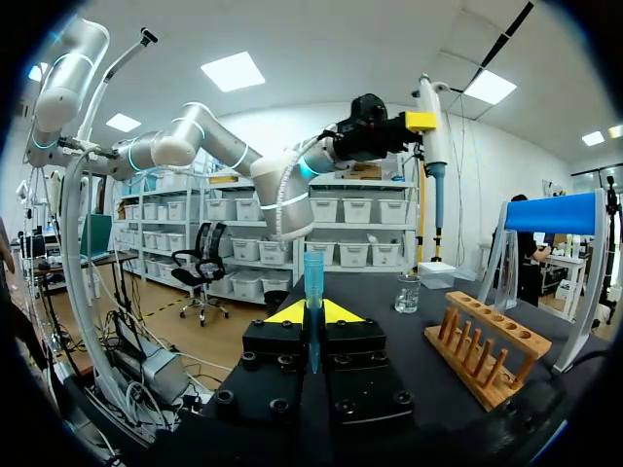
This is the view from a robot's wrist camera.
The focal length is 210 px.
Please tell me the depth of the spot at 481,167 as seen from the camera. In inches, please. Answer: 86.2
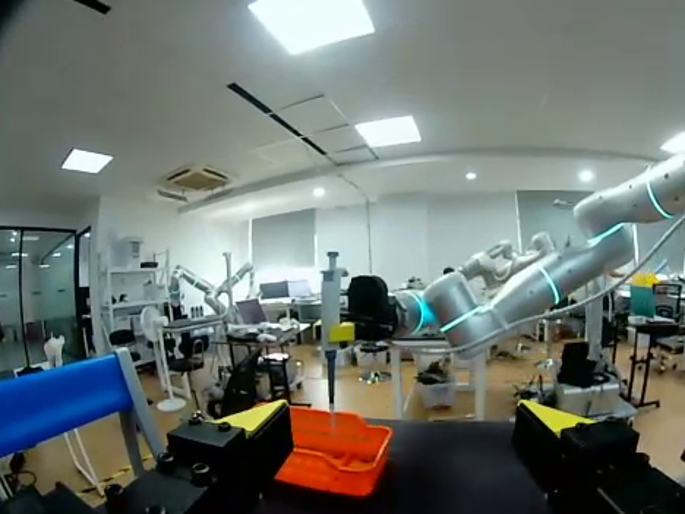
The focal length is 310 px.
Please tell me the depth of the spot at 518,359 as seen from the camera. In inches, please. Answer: 128.0
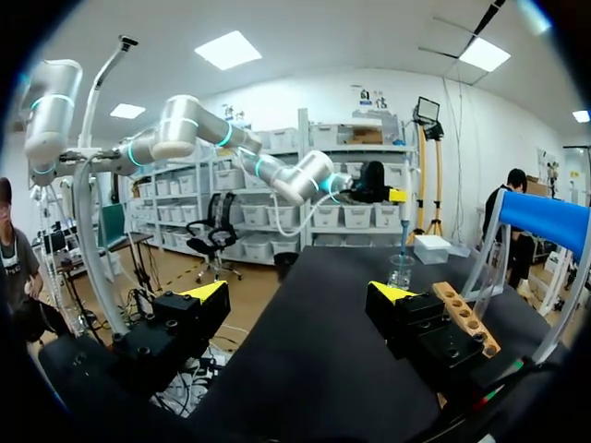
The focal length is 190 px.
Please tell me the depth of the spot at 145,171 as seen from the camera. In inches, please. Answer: 104.7
